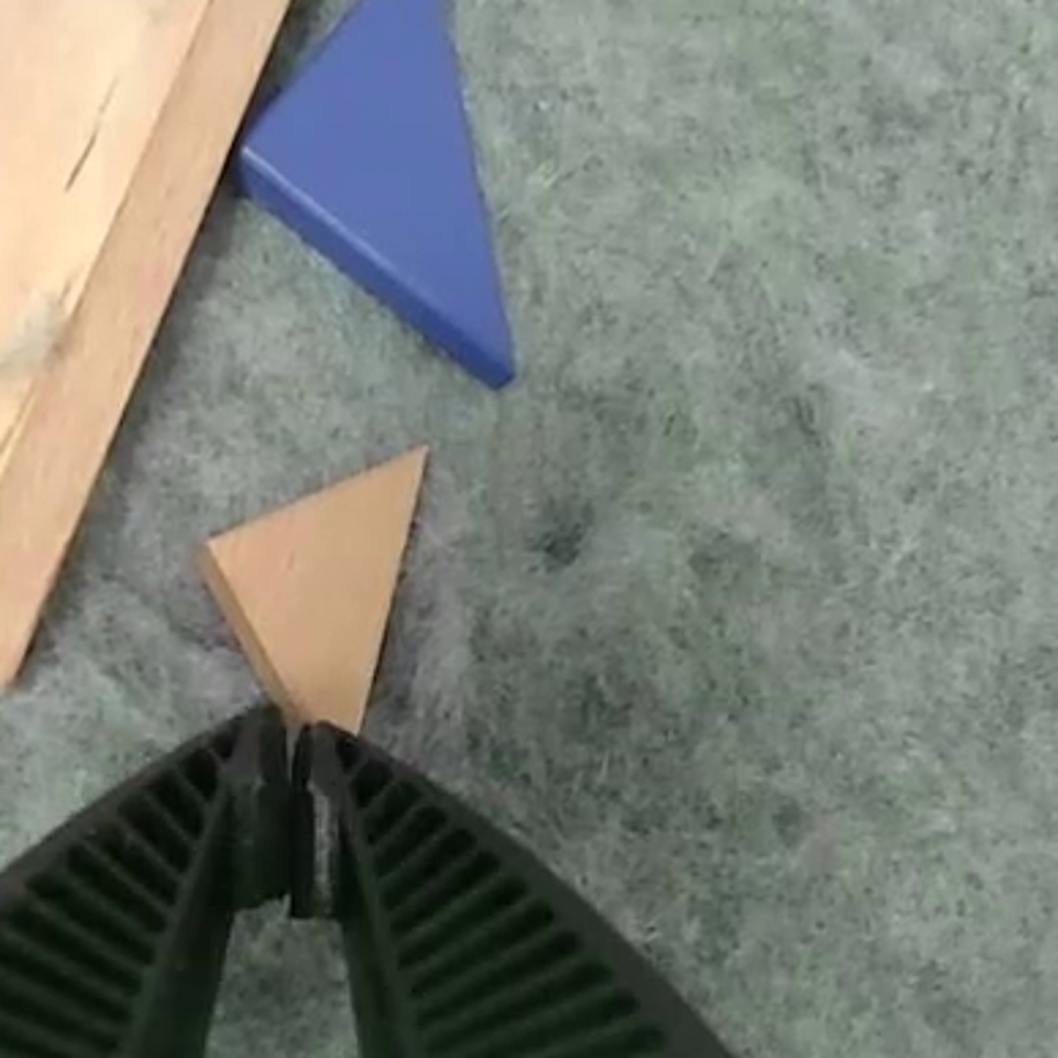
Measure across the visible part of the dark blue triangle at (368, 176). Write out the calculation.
True size ~ 3.3 cm
Opposite edges: (253, 199), (476, 156)
Apparent size = sqrt((476 - 253)**2 + (199 - 156)**2) = 227 px
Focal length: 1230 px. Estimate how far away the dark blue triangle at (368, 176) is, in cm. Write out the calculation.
Distance from the camera = focal length * true size / apparent size = 1230 * 3.3 / 227 = 17.9 cm
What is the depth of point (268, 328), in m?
0.17
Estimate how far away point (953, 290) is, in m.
0.21
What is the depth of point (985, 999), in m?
0.18
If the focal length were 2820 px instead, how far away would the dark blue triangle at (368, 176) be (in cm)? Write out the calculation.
Distance from the camera = focal length * true size / apparent size = 2820 * 3.3 / 227 = 41.0 cm
